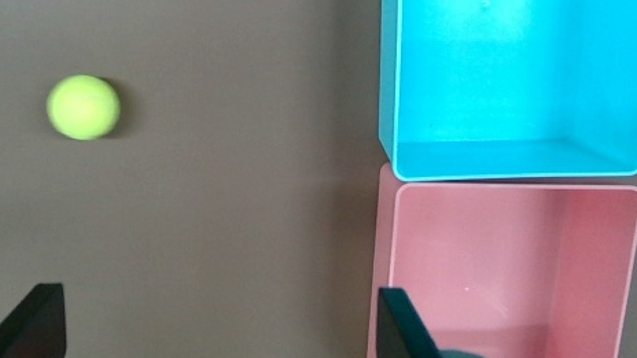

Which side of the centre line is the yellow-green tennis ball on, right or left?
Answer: left
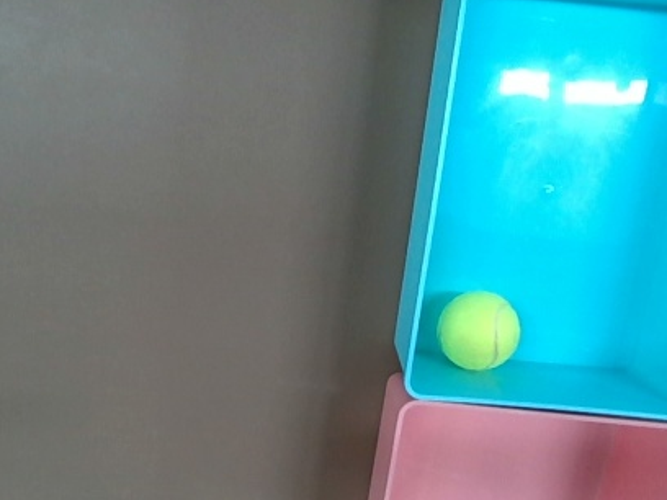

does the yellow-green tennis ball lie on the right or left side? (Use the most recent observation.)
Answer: right
